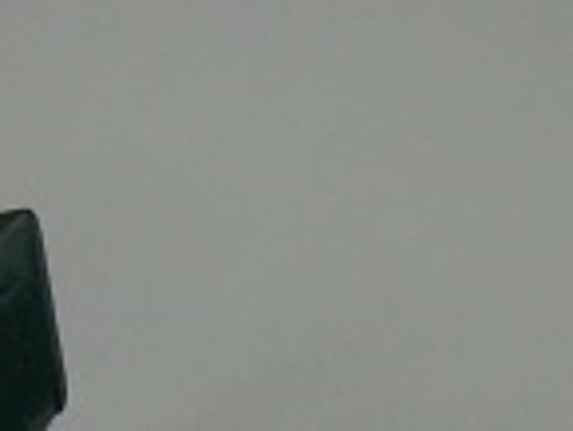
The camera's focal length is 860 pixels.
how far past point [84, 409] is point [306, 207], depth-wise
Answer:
About 65 millimeters.
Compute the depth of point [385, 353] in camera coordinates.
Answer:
About 198 millimeters.
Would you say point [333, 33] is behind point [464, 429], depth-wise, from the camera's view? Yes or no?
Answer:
Yes.
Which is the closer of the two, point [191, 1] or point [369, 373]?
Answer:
Point [369, 373].
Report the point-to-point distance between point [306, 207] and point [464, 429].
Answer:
About 89 millimeters.
